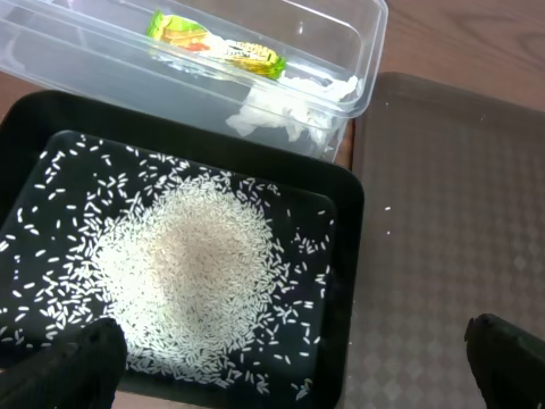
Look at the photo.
<question>how far apart the surface at (185, 292) and the surface at (434, 216)
[cm] A rough figure will do. Answer in JSON.</question>
<answer>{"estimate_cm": 23}</answer>
<question>does the surface at (95, 44) exceed 15 cm in distance from the camera
Answer in JSON.</question>
<answer>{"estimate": true}</answer>
<question>For this image, determine the depth of the surface at (13, 390). [cm] A rough figure will do. Answer in JSON.</question>
<answer>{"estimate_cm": 6}</answer>
